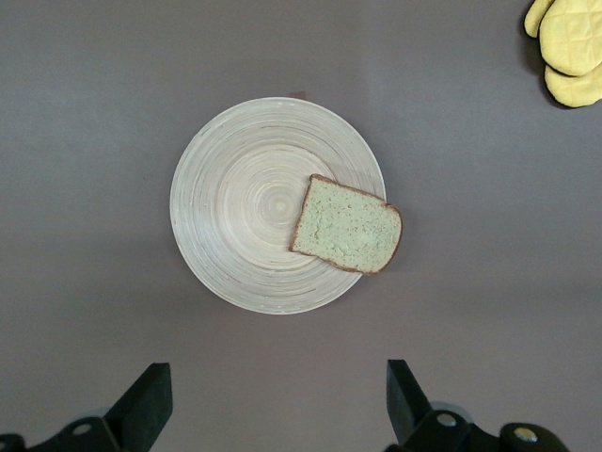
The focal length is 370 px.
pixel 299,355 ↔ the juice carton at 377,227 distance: No juice carton in this image
yellow oven mitt (x, y): 568,46
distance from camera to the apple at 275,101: Not in this picture
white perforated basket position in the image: Not in frame
